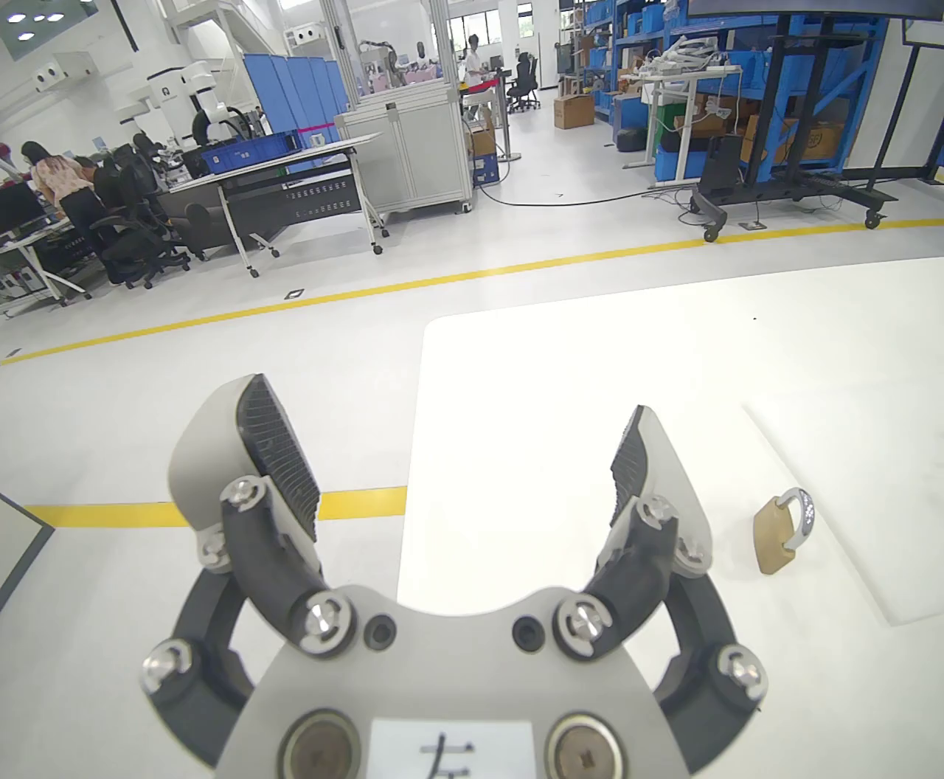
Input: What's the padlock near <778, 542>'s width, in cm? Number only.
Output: 3.7
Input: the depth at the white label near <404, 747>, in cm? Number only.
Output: 4.5
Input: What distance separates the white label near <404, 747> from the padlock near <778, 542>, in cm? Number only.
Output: 29.3
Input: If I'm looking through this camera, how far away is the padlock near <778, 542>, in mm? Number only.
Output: 225
